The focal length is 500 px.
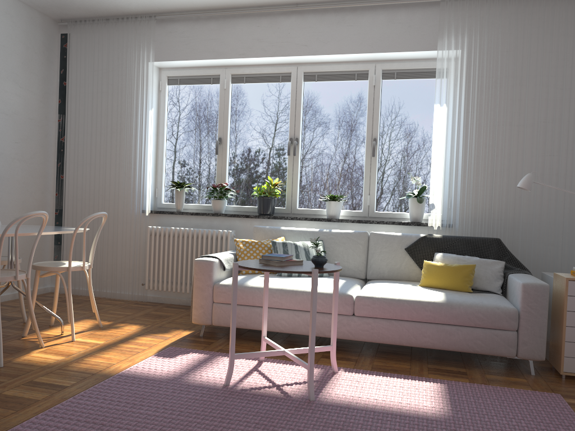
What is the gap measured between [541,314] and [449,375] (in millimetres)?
693

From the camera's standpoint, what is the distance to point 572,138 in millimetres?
4014

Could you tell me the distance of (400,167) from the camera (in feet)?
15.4

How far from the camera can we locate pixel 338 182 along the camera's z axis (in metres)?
4.85

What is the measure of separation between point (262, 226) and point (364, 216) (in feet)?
3.31

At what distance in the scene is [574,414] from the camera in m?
2.54

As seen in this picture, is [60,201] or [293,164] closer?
[293,164]

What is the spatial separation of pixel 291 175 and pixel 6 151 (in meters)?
2.73

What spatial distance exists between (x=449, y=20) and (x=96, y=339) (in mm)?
3829

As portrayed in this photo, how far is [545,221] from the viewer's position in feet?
13.4

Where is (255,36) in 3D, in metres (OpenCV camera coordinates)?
(-0.31, -1.80, 4.78)

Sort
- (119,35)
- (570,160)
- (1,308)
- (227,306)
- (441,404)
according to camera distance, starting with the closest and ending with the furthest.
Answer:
(441,404) → (227,306) → (570,160) → (1,308) → (119,35)

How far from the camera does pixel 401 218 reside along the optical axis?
4663 mm

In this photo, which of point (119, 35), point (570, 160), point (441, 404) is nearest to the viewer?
point (441, 404)

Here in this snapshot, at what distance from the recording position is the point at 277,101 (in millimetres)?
4998

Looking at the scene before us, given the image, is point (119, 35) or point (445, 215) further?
point (119, 35)

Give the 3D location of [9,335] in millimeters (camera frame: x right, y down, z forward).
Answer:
(-2011, 805, 3606)

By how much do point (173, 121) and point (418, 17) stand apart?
2.64 metres

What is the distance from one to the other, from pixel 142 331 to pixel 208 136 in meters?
2.22

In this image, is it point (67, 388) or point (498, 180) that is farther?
point (498, 180)

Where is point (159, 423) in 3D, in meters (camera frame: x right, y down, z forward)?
(-0.57, 0.89, 2.21)

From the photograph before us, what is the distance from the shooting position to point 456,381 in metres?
3.01

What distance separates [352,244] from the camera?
165 inches
